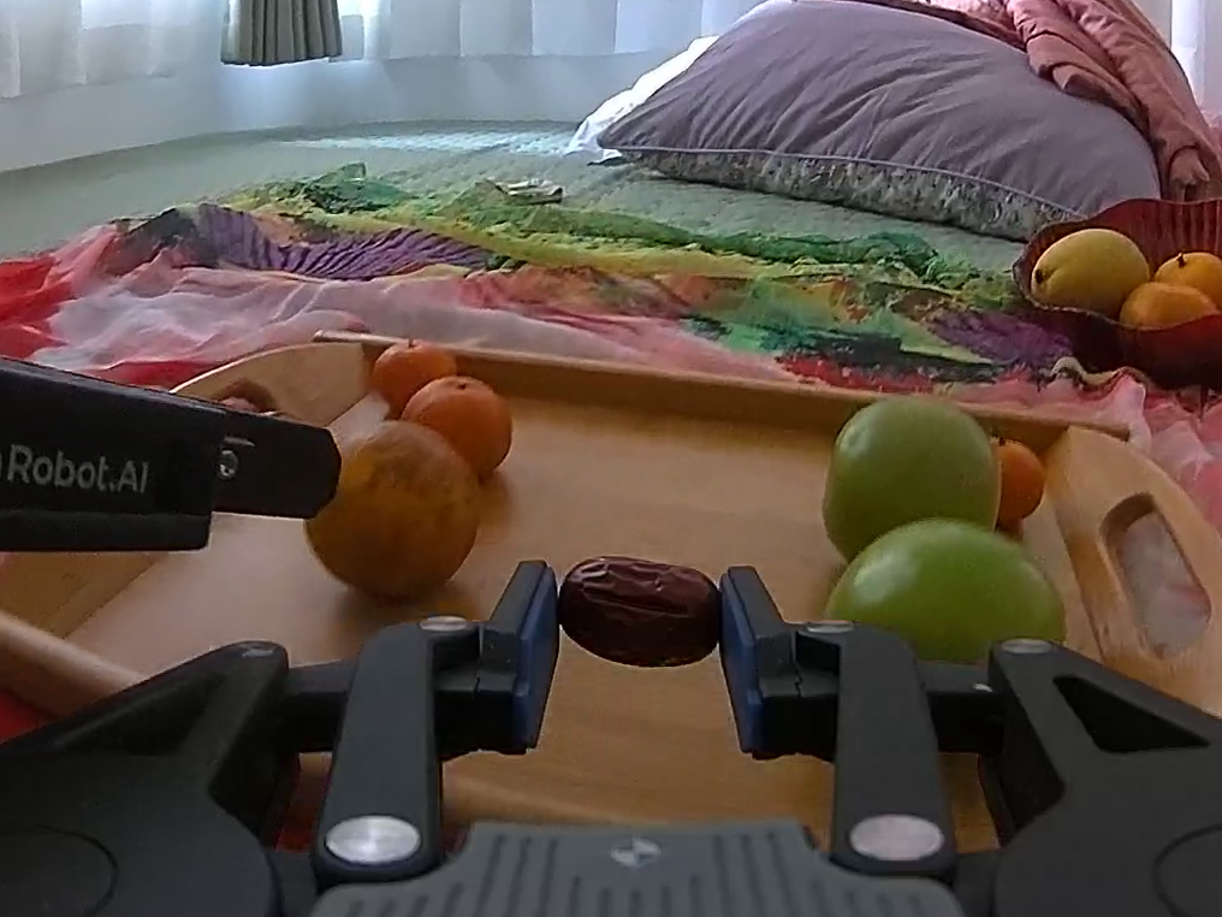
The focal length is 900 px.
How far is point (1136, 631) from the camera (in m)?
0.224
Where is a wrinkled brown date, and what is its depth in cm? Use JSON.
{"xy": [620, 607], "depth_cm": 13.5}
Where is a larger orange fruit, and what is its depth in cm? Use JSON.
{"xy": [398, 525], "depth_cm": 23.1}
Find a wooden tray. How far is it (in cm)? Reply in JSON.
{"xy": [699, 471], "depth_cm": 33.5}
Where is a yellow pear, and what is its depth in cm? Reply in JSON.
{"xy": [1086, 270], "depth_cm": 50.9}
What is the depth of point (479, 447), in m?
0.312
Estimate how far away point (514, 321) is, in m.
0.469
